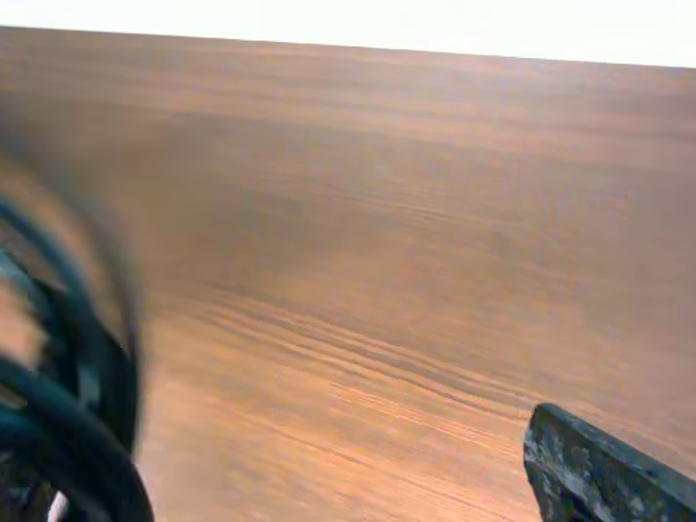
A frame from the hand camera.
Work out how far pixel (589, 453) is from the camera's viewpoint.
=> 8.1 cm
Quick check: how far is pixel (596, 469) from pixel (210, 309)?
=> 42.6 cm
How far into the scene is pixel (564, 73), counting from the camera?
=> 55.9 cm
In this image, is pixel (164, 405) over 80 cm away from the camera?
=> No
